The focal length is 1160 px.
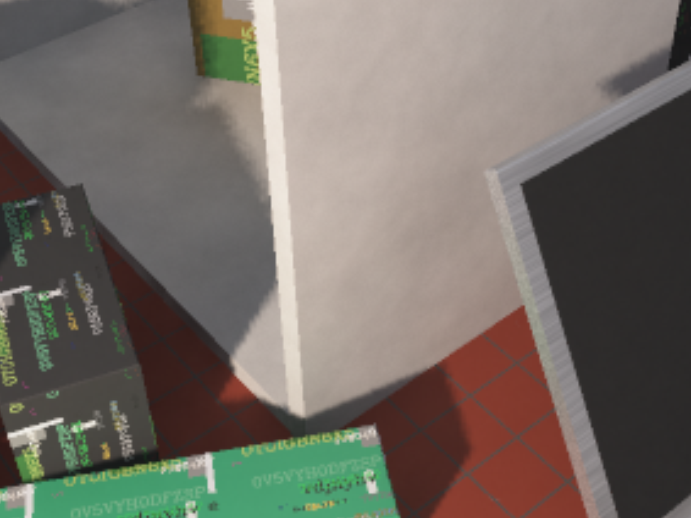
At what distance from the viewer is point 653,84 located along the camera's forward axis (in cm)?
47.8

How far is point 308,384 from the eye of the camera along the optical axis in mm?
536

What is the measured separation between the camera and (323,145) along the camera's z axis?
0.450m

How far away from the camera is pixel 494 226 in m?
0.567

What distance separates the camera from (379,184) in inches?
19.21

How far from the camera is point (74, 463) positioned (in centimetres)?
52.0
